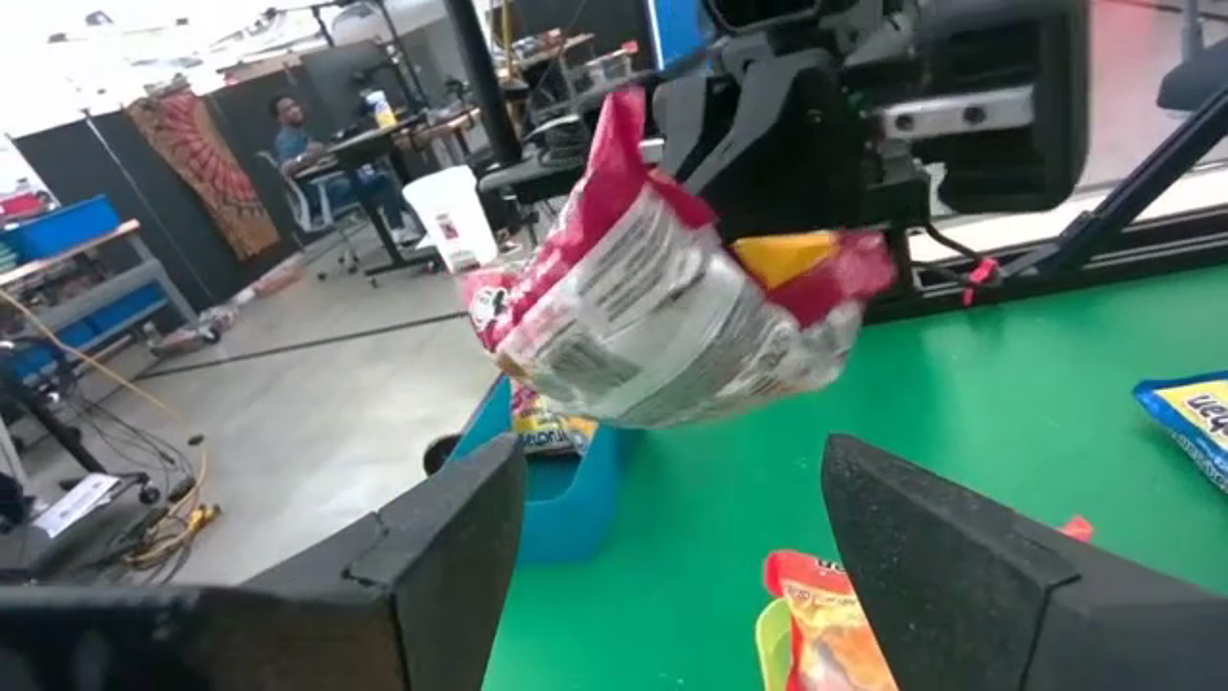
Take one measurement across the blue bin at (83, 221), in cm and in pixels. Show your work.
Actual size: about 59.5 cm
Opposite edges: (16, 248), (114, 210)
Size in the image = sqrt((114 - 16)^2 + (248 - 210)^2) = 105 px
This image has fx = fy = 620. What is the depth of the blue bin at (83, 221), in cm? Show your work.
Depth = focal length * actual size / size in the image = 620 * 59.5 / 105 = 351.3 cm
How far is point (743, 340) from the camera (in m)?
0.17
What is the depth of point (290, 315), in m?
4.58
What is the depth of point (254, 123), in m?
5.02
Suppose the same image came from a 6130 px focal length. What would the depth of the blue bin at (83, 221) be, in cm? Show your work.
Depth = focal length * actual size / size in the image = 6130 * 59.5 / 105 = 3473.7 cm
